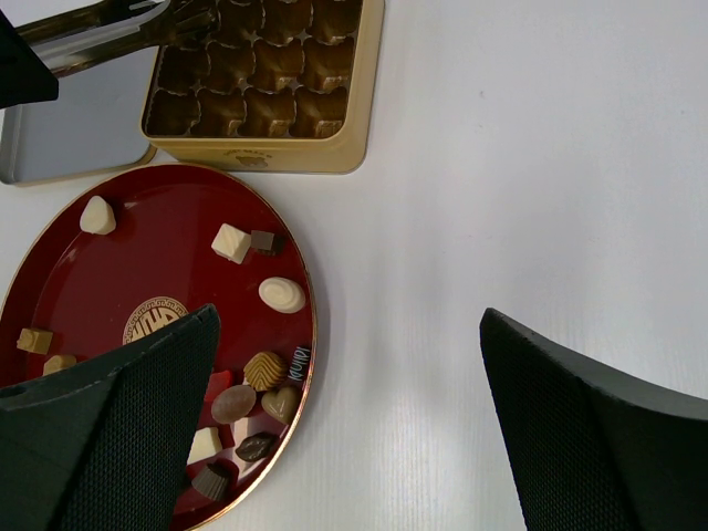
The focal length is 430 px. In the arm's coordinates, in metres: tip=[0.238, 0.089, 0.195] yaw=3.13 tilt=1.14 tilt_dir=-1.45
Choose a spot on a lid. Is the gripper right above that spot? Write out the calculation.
Lid: pixel (84, 133)
Where the gripper would land: (415, 347)
Error right in the picture ≈ -0.334 m
Error up in the picture ≈ 0.218 m
Picture right, in the arm's axes = (cos(yaw), sin(yaw)) = (cos(3.13), sin(3.13)) = (-1.000, 0.012)
Picture up, in the arm's axes = (-sin(yaw), cos(yaw)) = (-0.012, -1.000)
Move = error right × picture right + error up × picture up = -0.334 × (-1.000, 0.012) + 0.218 × (-0.012, -1.000) = (0.331, -0.222) m
Goal = tip + move = (0.238, 0.089) + (0.331, -0.222) = (0.569, -0.133) m
Length of the move = √(0.331² + (-0.222)²) = 0.399 m
Lined up (within 0.02 m)? 0.399 ≥ 0.02, so no
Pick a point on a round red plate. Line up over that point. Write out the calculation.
Round red plate: pixel (80, 284)
Where the gripper would land: (415, 347)
Error right in the picture ≈ -0.309 m
Error up in the picture ≈ 0.058 m
Picture right, in the arm's axes = (cos(yaw), sin(yaw)) = (cos(3.13), sin(3.13)) = (-1.000, 0.012)
Picture up, in the arm's axes = (-sin(yaw), cos(yaw)) = (-0.012, -1.000)
Move = error right × picture right + error up × picture up = -0.309 × (-1.000, 0.012) + 0.058 × (-0.012, -1.000) = (0.308, -0.062) m
Goal = tip + move = (0.238, 0.089) + (0.308, -0.062) = (0.546, 0.027) m
Length of the move = √(0.308² + (-0.062)²) = 0.314 m
Already lined up (within 0.02 m)? 0.314 ≥ 0.02, so no
